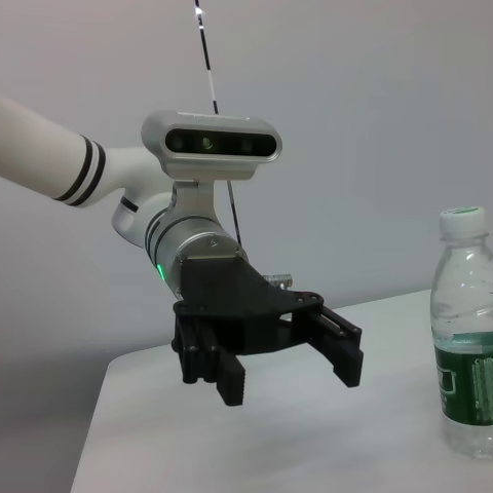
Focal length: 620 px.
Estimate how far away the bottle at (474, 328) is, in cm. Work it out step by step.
Physical span ≈ 18.2 cm
Endpoints: (464, 209), (486, 458)
Apparent span = √((486 − 464)² + (458 − 209)²) = 250 px
Depth = focal length × physical span / apparent span = 620 × 18.2 / 250 = 45.1 cm
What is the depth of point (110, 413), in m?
0.64
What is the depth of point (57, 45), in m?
0.76
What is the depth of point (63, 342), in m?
0.81
